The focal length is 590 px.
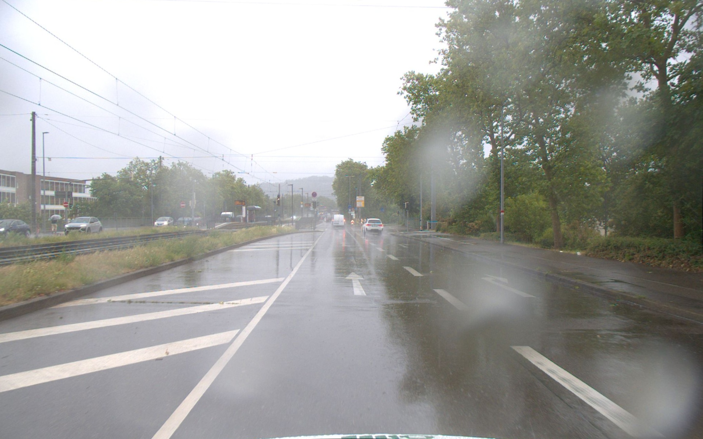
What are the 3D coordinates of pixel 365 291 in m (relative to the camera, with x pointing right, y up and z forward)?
(0.18, -1.49, 12.31)

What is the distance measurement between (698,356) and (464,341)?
8.82 feet

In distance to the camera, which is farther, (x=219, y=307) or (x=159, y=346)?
(x=219, y=307)

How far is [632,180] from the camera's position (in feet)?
61.9

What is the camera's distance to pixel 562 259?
19862 millimetres

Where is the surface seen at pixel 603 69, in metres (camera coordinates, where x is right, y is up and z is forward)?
(6.72, 3.83, 16.17)

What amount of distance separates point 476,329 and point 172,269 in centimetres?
1027

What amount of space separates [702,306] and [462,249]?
1763cm

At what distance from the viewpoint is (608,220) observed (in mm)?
21900

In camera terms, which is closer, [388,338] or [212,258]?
[388,338]

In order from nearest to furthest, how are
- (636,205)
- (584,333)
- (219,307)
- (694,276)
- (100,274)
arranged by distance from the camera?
1. (584,333)
2. (219,307)
3. (100,274)
4. (694,276)
5. (636,205)

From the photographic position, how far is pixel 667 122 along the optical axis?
14.7 meters

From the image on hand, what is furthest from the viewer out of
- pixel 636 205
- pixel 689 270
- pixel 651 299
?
pixel 636 205

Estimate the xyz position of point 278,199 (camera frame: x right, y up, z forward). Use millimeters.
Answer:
(-8118, 1584, 61199)

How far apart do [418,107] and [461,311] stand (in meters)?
39.1

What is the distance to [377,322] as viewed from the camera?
28.5ft

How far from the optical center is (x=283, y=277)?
48.2 feet

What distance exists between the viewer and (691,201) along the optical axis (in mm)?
15950

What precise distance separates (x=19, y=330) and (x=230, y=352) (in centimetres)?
329

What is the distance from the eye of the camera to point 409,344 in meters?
7.12

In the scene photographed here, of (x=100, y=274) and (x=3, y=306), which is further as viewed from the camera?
(x=100, y=274)

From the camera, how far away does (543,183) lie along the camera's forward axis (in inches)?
1028

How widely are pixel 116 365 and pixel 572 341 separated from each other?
545 cm
